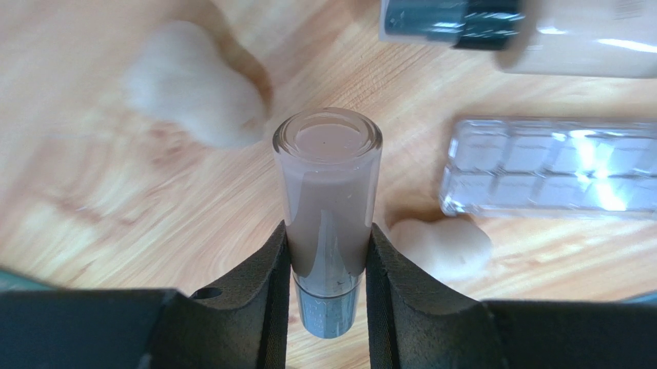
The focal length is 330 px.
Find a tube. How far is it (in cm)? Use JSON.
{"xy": [327, 140], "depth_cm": 10.1}
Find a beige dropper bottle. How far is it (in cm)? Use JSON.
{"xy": [568, 37], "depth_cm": 9.9}
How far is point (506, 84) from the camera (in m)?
0.143
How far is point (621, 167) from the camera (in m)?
0.151
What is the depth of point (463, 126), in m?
0.152
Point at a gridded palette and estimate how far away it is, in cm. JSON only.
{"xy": [535, 167], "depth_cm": 15.4}
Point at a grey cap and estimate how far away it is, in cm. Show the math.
Position in the image: (327, 311)
Edge pixels: (299, 310), (355, 313)
Apparent span = √((355 − 299)² + (313 − 310)²) = 56 px
True span ≈ 2.5 cm
Depth = focal length × true span / apparent span = 330 × 2.5 / 56 = 14.7 cm
